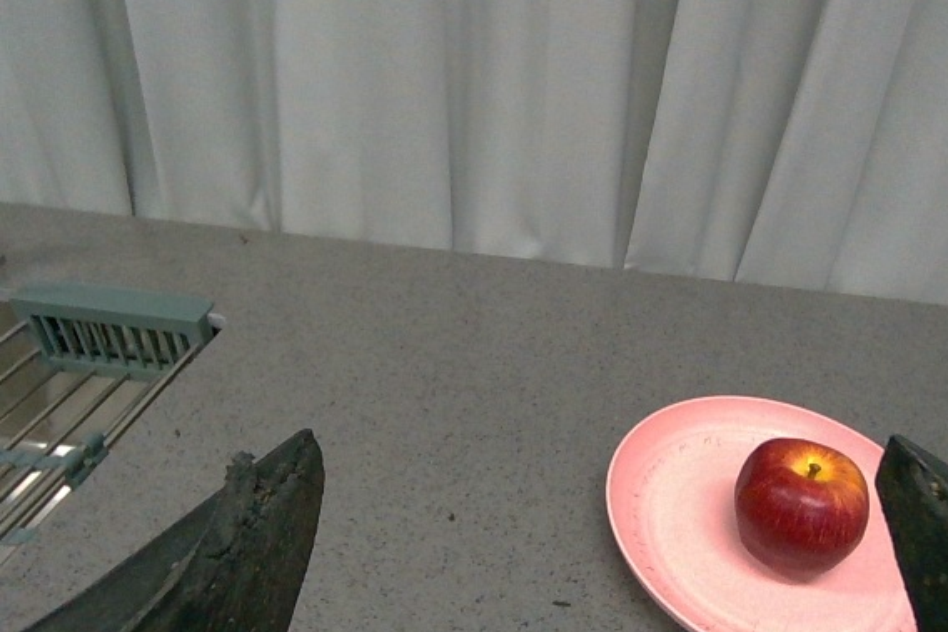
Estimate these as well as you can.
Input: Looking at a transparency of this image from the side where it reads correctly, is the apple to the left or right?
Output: Right.
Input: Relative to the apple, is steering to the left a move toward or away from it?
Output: Away from.
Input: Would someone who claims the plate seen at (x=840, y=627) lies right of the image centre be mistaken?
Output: No.
